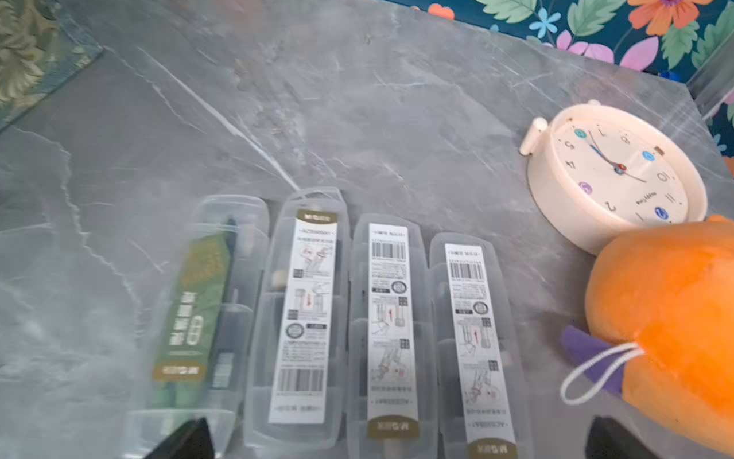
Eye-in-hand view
Prompt: What depth would a depth sensor at the camera report for the green label @ (x=198, y=315)?
(A) 40.5 centimeters
(B) 19.6 centimeters
(C) 83.9 centimeters
(D) 173.9 centimeters
Response: (B)

Prompt: What depth would a depth sensor at the camera report for the surface at (x=432, y=441)?
(A) 18.4 centimeters
(B) 9.2 centimeters
Response: (A)

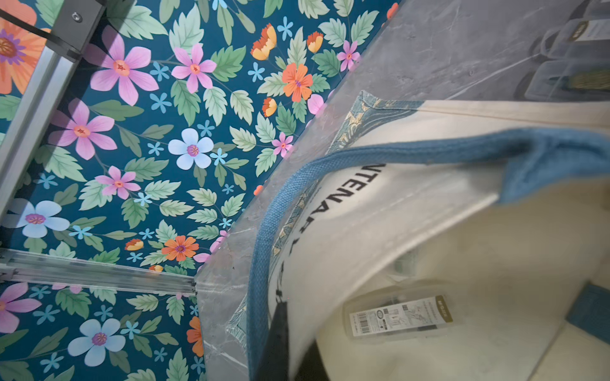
Prompt: What depth would a depth sensor at the camera report for the surface at (x=83, y=171)?
(A) 9.5 centimeters
(B) 81.3 centimeters
(C) 19.5 centimeters
(D) 39.8 centimeters
Response: (D)

Prompt: What depth would a depth sensor at the camera report for the surface at (x=57, y=99)?
(A) 59.7 centimeters
(B) 31.9 centimeters
(C) 17.0 centimeters
(D) 9.1 centimeters
Response: (B)

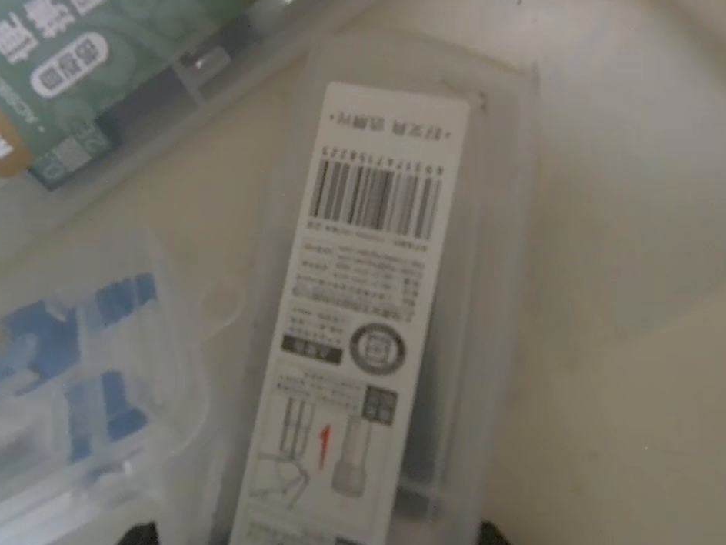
Prompt: What depth would a depth sensor at the camera report for the green-labelled case @ (x=108, y=17)?
(A) 1.6 centimeters
(B) 9.2 centimeters
(C) 5.2 centimeters
(D) 2.9 centimeters
Response: (B)

Prompt: What depth would a depth sensor at the camera report for the surface at (x=648, y=125)?
(A) 6.2 centimeters
(B) 10.8 centimeters
Response: (B)

